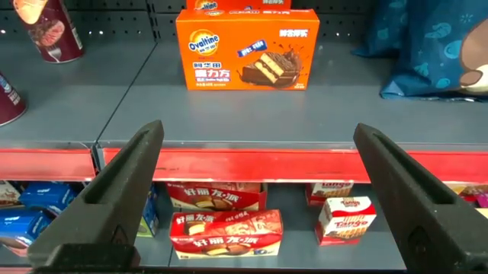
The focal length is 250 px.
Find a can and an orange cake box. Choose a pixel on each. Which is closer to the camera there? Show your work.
Can: at (43, 14), depth ≈ 38.3 cm
Orange cake box: at (246, 48), depth ≈ 33.7 cm
Compare the depths: 33.7 < 38.3
Closer to the camera: orange cake box
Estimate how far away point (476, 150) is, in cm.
27.5
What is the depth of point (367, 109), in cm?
32.9
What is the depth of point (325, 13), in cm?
47.2
